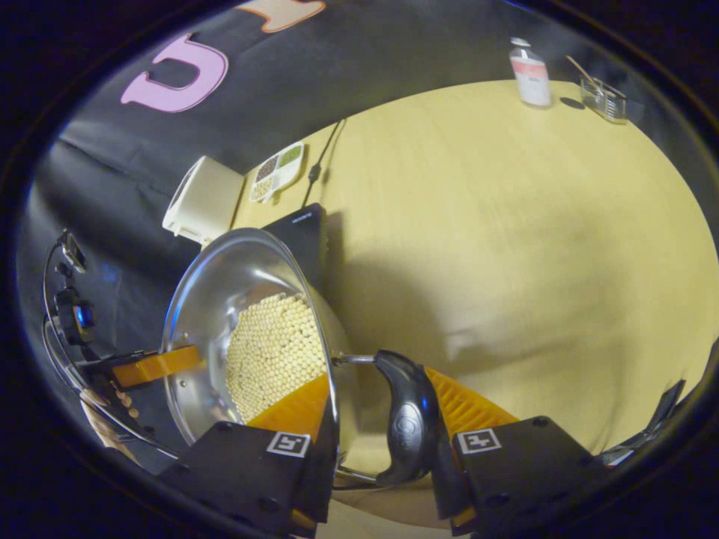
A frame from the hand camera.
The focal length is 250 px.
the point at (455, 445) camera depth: 56 mm.
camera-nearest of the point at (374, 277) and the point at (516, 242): The point at (516, 242).
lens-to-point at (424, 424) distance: 75 mm.
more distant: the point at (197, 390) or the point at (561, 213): The point at (197, 390).
